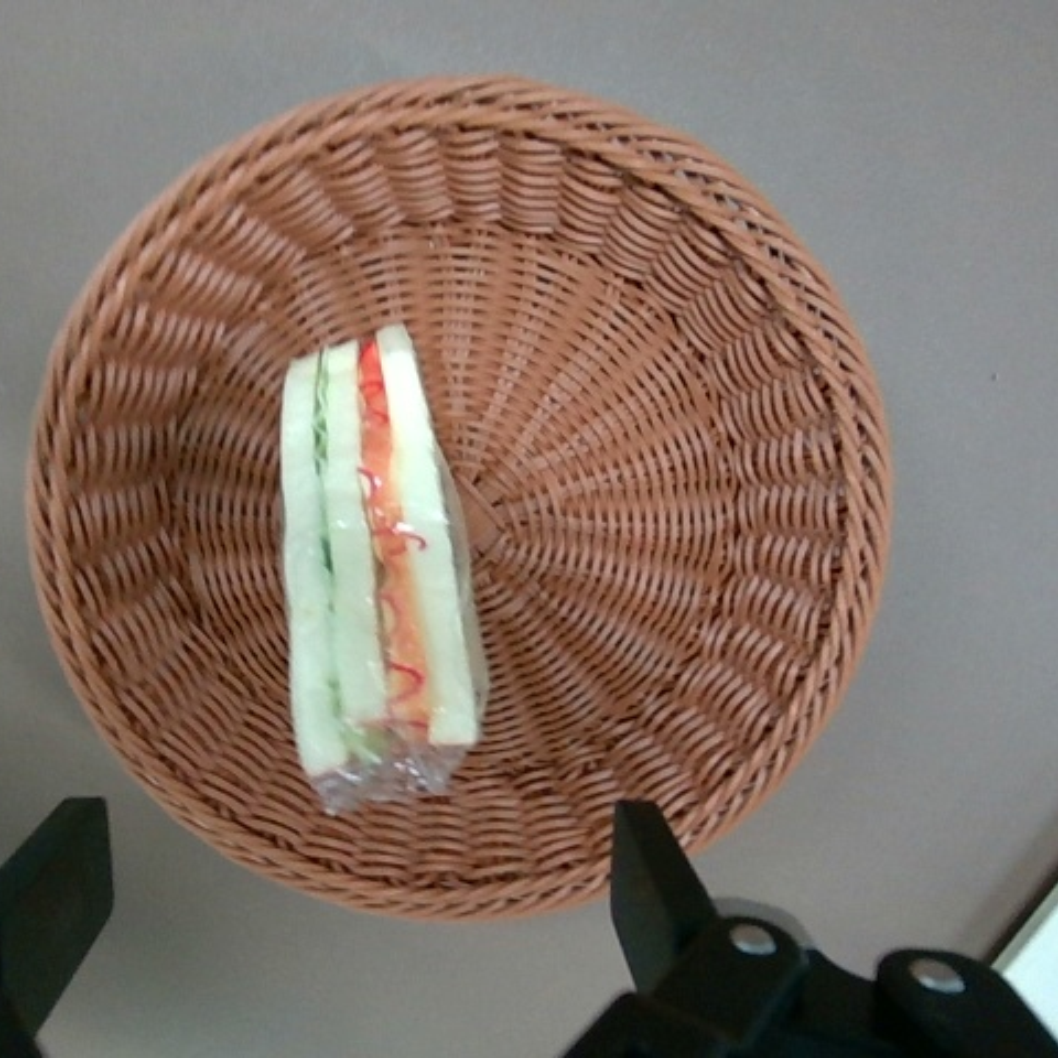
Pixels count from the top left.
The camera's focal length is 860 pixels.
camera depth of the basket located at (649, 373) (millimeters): 315
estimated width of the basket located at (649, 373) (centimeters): 29
